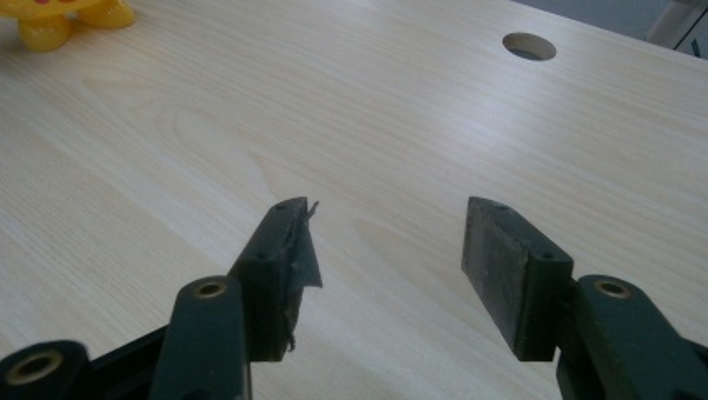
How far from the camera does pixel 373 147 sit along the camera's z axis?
0.25 meters

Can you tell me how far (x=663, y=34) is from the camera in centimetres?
138.1

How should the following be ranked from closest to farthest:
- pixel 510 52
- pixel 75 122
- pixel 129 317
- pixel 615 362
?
1. pixel 615 362
2. pixel 129 317
3. pixel 75 122
4. pixel 510 52

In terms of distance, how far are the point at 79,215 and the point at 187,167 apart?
0.06 meters

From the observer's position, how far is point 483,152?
254 mm

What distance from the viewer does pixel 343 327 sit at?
17.6 centimetres

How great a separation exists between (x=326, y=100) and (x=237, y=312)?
0.24m

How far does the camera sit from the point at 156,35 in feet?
1.05

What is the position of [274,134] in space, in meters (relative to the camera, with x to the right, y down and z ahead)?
(-0.055, -0.046, 0.254)

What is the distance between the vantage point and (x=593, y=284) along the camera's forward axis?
6.9cm

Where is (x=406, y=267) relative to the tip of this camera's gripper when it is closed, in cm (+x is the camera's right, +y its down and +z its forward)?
(2.0, 3.0, 8.5)

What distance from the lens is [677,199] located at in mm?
237

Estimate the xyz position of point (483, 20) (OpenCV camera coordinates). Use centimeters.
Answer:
(13.3, -18.3, 36.9)

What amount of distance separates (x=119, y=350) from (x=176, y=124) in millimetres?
223

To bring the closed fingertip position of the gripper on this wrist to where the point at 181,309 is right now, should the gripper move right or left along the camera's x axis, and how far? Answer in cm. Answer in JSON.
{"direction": "left", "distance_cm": 3.9}

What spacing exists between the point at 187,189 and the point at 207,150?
0.03 meters

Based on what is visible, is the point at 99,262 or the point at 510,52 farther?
the point at 510,52

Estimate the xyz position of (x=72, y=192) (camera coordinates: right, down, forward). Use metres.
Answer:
(-0.168, -0.004, 0.215)

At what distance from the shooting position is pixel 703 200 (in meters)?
0.24

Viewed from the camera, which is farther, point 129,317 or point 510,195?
point 510,195

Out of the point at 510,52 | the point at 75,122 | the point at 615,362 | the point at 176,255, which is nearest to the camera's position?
the point at 615,362

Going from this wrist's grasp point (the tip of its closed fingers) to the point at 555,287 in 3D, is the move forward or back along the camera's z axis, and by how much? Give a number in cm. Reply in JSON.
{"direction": "back", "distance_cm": 4.0}

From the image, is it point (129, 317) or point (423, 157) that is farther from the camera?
point (423, 157)

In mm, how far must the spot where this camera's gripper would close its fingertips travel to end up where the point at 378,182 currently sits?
121

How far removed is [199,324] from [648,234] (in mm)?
259

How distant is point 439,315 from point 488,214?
10.6cm

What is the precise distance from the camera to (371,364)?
0.546 ft
